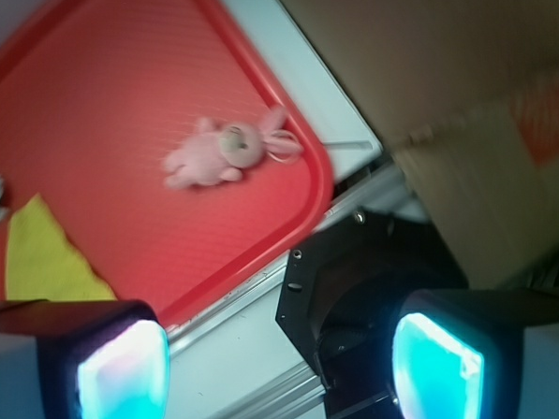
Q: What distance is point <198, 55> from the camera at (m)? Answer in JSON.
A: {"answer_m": 0.259}
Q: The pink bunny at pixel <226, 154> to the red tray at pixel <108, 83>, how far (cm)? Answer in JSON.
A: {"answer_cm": 13.4}
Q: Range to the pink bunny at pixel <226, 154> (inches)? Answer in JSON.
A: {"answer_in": 9.3}
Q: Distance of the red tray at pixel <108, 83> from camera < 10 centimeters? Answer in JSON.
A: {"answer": false}
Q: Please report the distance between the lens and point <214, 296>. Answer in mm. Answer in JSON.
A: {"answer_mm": 273}
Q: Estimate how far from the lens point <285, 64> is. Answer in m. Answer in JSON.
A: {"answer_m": 0.264}
